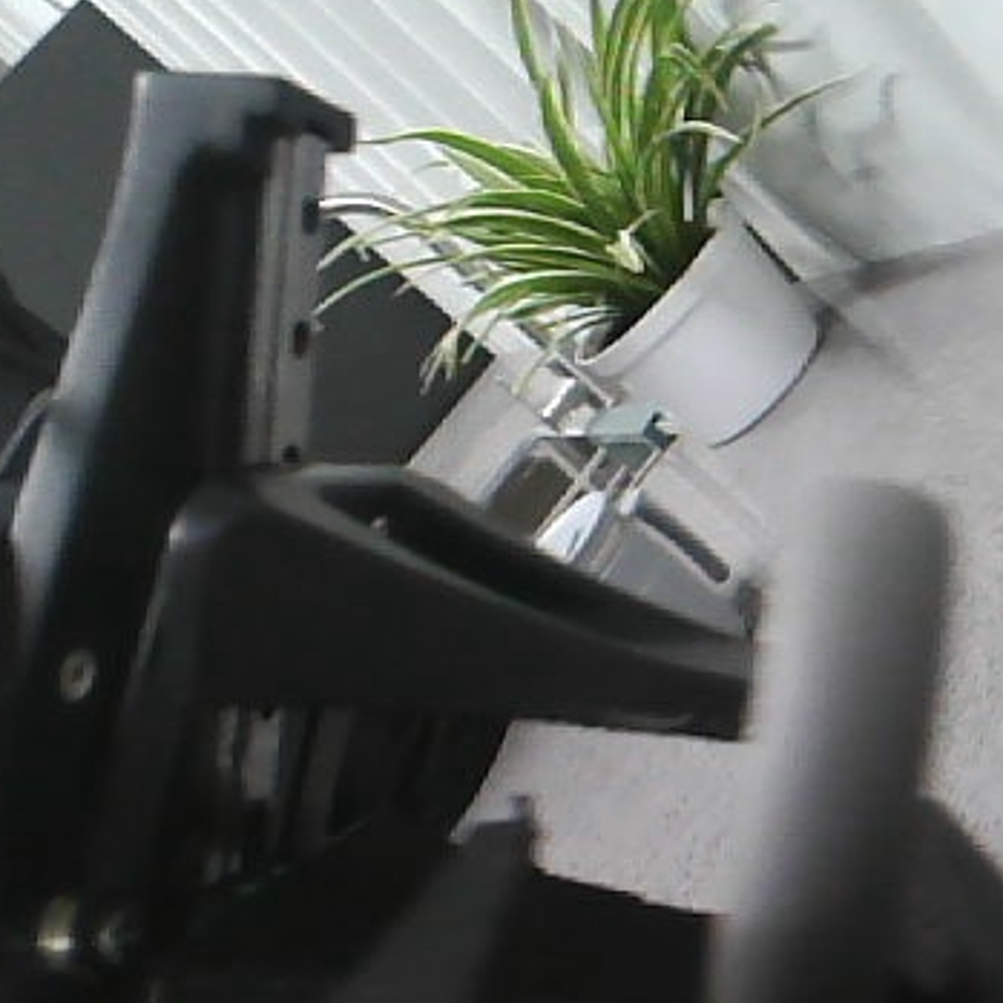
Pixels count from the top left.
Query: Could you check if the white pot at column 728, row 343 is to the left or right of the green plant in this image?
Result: right
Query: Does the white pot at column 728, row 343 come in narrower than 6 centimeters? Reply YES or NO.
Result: NO
